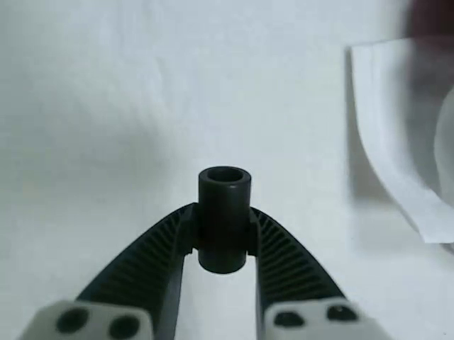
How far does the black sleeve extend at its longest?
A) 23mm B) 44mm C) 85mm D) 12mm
B

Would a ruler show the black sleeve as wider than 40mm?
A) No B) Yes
A

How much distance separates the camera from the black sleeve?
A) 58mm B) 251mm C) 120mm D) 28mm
C

